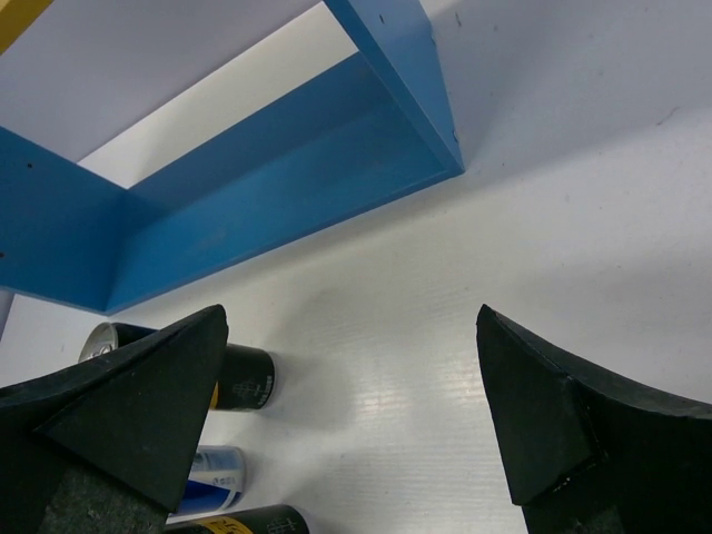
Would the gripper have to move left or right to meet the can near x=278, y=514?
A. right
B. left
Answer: B. left
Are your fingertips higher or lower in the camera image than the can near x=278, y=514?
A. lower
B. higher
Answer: B. higher
